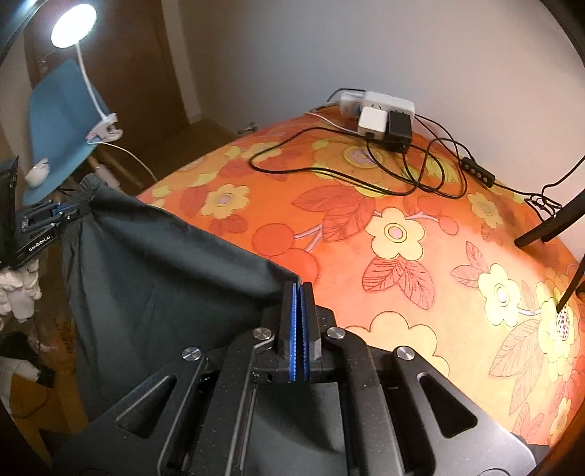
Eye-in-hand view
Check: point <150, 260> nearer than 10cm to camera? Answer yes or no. No.
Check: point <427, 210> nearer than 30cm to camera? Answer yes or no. Yes.
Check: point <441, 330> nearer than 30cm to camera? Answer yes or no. Yes.
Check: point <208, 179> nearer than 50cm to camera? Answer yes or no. Yes.
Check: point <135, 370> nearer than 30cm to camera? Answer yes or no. Yes.
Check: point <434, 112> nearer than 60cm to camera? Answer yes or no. Yes.
